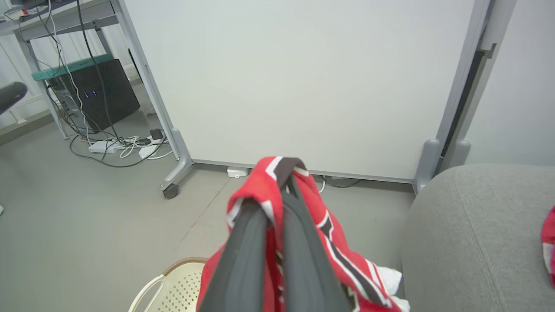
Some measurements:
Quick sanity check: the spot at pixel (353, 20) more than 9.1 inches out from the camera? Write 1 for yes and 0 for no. 1
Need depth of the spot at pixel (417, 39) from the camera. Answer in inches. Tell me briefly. Measured from the camera, the spot at pixel (417, 39) is 19.4 inches away.
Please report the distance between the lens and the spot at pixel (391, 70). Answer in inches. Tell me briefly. In camera coordinates, the spot at pixel (391, 70) has a depth of 21.6 inches.
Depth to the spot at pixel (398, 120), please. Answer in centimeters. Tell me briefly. Measured from the camera, the spot at pixel (398, 120) is 61.4 centimeters away.
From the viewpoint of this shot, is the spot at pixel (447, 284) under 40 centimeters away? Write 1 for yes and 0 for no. 1
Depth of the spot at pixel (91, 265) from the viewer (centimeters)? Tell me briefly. The camera sees the spot at pixel (91, 265) at a depth of 66.8 centimeters.
